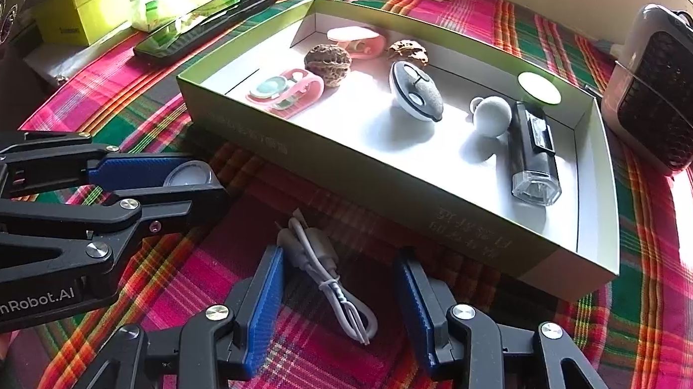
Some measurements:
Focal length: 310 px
<question>Listing the mouse and the black torch by position from left to right, someone accidentally reversed the order. Which ended up last, the black torch or the mouse?</question>
<answer>the mouse</answer>
<question>Suppose I mirror this picture across its vertical axis. Would the black torch then appear on the left or right?</question>
<answer>left</answer>
<question>Which side edge of the image, right or left, would the lid reach first if pushed sideways along the shortest route out?</question>
<answer>left</answer>
<question>The gripper is over the mouse and must go to the lid. Which way across the image should it move, left or right?</question>
<answer>left</answer>
<question>A caption banner slides in from one edge of the photo. From which edge, bottom or top, must it come to cover the black torch before the mouse?</question>
<answer>bottom</answer>
